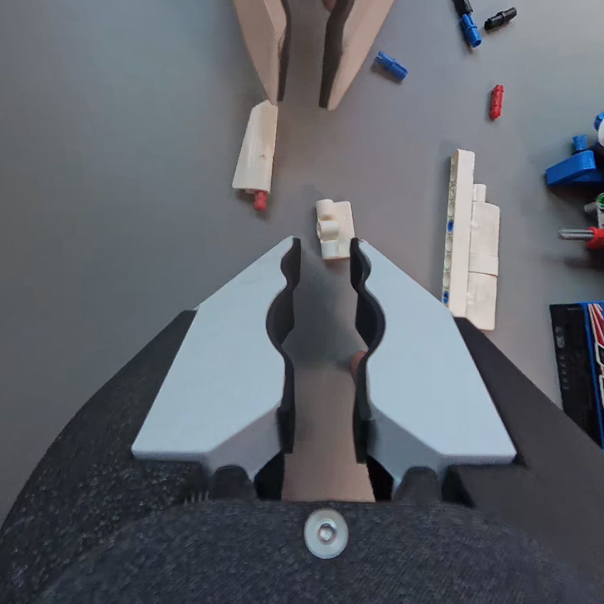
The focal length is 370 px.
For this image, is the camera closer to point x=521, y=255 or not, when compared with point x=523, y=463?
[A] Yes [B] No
B
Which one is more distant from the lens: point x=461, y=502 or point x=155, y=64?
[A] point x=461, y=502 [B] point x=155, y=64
B
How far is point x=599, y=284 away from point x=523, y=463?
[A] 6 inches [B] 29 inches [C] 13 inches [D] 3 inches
A
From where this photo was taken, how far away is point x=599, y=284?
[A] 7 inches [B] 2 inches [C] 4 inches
A
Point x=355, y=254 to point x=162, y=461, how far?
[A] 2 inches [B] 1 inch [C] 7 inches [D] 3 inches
D
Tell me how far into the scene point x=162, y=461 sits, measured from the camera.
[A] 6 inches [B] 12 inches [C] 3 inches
C
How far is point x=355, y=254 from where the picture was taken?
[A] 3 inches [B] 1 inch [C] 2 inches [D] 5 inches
D
